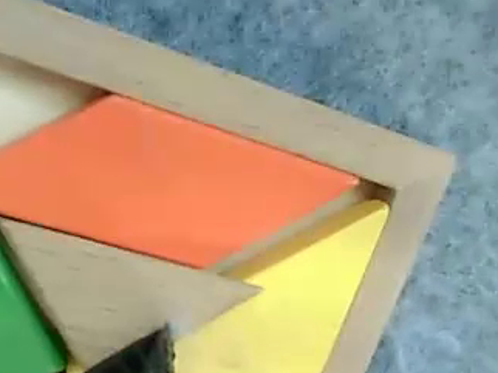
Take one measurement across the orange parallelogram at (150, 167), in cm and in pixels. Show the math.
True size: about 2.5 cm
Opposite edges: (129, 248), (165, 112)
Apparent size = sqrt((165 - 129)^2 + (248 - 112)^2) = 141 px
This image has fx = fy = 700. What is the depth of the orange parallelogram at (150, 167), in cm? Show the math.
Distance = focal length * true size / apparent size = 700 * 2.5 / 141 = 12.4 cm
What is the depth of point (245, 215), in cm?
12.8
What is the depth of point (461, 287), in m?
0.151
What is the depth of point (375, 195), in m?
0.135
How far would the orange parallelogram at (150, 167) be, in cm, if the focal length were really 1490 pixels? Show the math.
Distance = focal length * true size / apparent size = 1490 * 2.5 / 141 = 26.4 cm
